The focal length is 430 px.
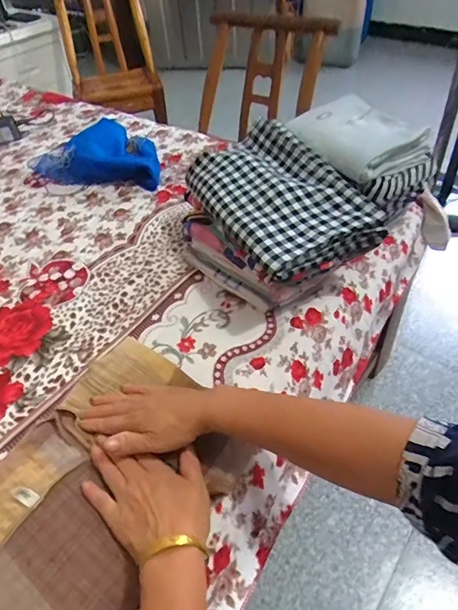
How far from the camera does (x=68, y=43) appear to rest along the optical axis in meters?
1.580

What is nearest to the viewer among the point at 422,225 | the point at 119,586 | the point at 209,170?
the point at 119,586

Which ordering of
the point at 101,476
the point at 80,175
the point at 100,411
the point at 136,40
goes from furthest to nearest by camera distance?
the point at 136,40 > the point at 80,175 > the point at 100,411 > the point at 101,476

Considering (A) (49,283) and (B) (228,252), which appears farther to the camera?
(A) (49,283)

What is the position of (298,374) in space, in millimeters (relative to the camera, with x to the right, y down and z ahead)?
(85, 85, 530)

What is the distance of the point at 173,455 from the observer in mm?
446

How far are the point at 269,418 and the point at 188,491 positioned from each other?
0.351 ft

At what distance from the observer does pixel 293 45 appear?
193.8cm

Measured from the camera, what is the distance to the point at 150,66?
167.5 cm

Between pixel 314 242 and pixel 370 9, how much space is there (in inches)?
86.13

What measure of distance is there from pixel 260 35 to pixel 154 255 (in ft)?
2.513

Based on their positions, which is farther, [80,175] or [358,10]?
[358,10]

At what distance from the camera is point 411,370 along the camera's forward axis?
1080 mm

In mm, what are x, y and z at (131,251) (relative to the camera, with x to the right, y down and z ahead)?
(-161, -88, 706)

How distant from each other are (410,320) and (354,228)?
0.751m

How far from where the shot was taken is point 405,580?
797 millimetres

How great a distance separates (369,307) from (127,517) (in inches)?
16.27

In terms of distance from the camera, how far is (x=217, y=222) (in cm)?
58.7

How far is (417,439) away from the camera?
1.077 feet

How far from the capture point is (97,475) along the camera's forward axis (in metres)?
0.438

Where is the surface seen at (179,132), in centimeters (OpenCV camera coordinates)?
(-11.1, -39.2, 97.7)

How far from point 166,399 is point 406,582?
664 mm

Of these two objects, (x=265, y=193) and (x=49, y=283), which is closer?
(x=265, y=193)
